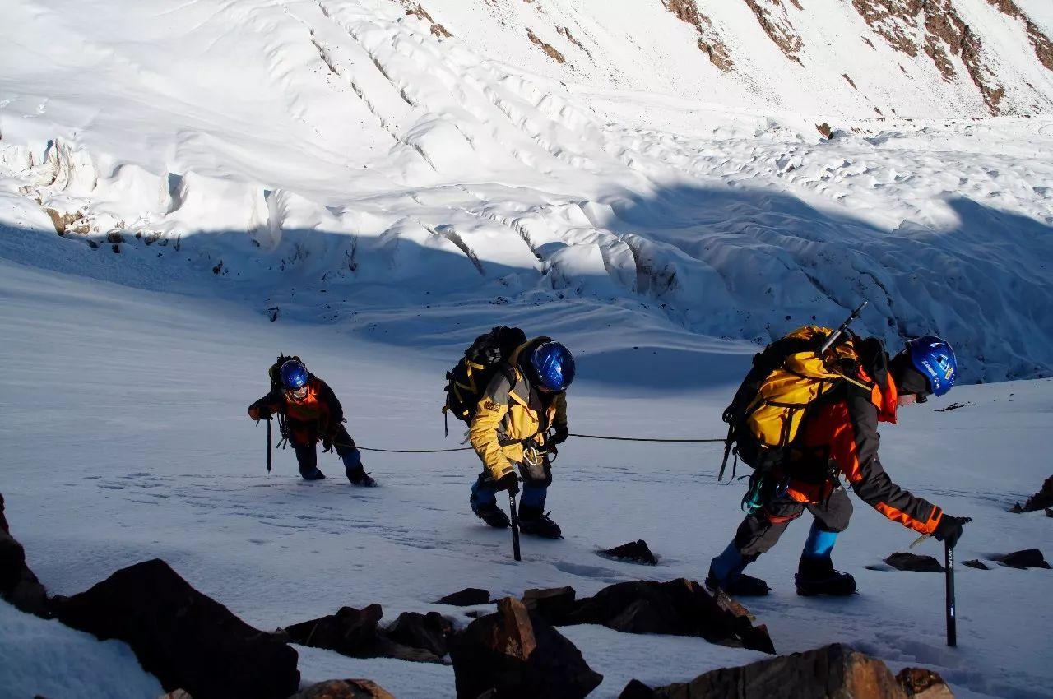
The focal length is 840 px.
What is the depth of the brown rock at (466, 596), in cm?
342.0
